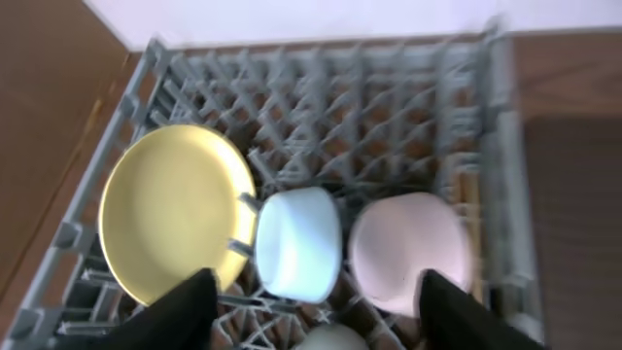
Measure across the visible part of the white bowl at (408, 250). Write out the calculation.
Actual span ≈ 11.1 cm
Opposite edges: (353, 274), (467, 233)
Span in the image = √((467 − 353)² + (274 − 233)²) = 121 px
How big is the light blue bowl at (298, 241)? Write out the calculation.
Actual span ≈ 10.4 cm
Opposite edges: (295, 300), (302, 189)
Span in the image = √((302 − 295)² + (300 − 189)²) = 111 px
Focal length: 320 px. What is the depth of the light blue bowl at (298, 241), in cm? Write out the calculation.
Depth = focal length × actual span ÷ span in the image = 320 × 10.4 ÷ 111 = 30.0 cm
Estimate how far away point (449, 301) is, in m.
0.071
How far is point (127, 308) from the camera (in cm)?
39.7
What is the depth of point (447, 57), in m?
0.441
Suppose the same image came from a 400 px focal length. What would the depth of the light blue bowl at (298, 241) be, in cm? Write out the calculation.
Depth = focal length × actual span ÷ span in the image = 400 × 10.4 ÷ 111 = 37.5 cm
